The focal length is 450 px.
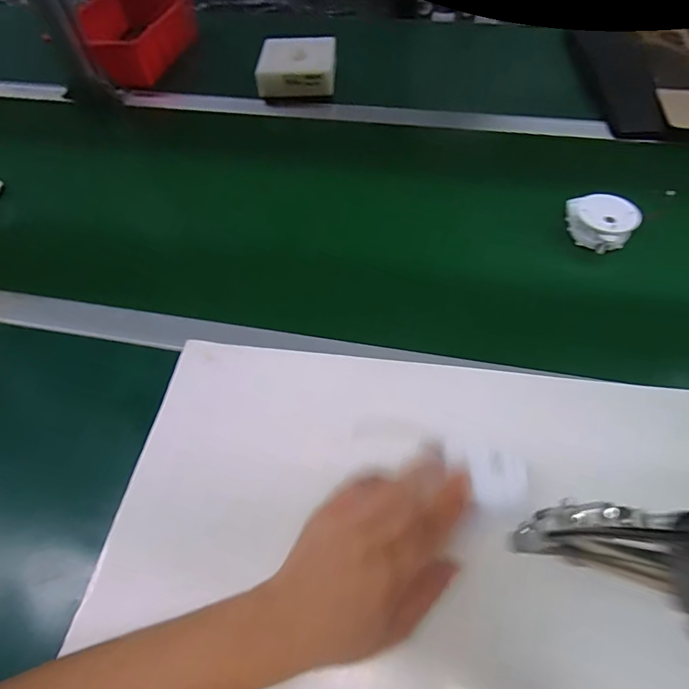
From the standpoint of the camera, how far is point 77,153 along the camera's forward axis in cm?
75.1

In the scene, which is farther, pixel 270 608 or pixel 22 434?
pixel 22 434

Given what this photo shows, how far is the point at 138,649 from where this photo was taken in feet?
0.92

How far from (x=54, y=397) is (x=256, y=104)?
549mm

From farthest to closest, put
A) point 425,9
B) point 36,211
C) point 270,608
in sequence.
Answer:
1. point 425,9
2. point 36,211
3. point 270,608

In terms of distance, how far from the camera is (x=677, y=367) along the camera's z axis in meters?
0.62

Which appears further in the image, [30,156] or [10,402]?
[30,156]

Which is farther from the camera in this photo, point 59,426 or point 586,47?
point 586,47

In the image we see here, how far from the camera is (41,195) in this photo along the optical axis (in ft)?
2.15

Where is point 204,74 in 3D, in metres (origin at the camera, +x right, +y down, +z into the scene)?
(-0.593, -1.142, 1.893)

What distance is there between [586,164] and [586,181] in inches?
1.02

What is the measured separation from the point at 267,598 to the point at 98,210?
2.200ft

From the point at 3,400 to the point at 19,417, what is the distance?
23 millimetres

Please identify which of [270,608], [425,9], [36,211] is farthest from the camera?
[425,9]

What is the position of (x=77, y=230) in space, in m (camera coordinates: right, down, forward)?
(-0.418, -0.179, 0.701)

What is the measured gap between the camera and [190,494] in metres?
0.44

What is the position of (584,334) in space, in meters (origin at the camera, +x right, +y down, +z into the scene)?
(0.382, -0.015, 0.714)

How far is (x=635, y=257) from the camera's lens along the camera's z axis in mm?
673

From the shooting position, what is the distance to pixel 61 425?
44.7 cm

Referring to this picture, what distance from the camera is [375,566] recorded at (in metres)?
0.28

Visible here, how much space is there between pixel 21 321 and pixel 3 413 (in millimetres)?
111

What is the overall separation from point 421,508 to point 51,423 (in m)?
0.37

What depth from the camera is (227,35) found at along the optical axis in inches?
72.85
